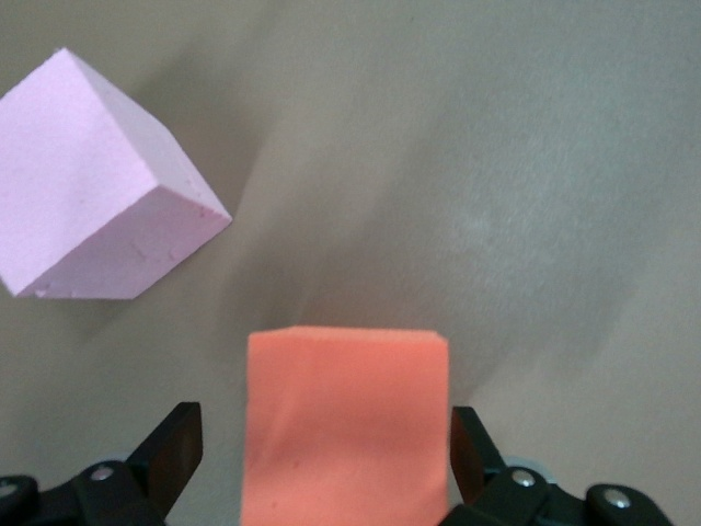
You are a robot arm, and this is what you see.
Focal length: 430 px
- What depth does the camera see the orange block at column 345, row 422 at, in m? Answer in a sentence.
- In this image, the depth of the orange block at column 345, row 422 is roughly 0.129 metres.
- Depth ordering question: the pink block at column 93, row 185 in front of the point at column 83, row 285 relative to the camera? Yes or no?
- Yes
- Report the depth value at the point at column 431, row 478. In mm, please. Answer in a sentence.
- The point at column 431, row 478 lies at roughly 127 millimetres from the camera.
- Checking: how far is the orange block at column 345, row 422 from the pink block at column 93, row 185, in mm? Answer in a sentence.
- A string stretched from the orange block at column 345, row 422 to the pink block at column 93, row 185 would measure 110 millimetres.
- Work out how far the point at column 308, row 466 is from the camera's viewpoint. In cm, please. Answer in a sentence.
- The point at column 308, row 466 is at a depth of 12.9 centimetres.
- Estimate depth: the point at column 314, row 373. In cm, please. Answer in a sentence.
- Along the camera's viewing axis, the point at column 314, row 373 is 13.2 centimetres out.
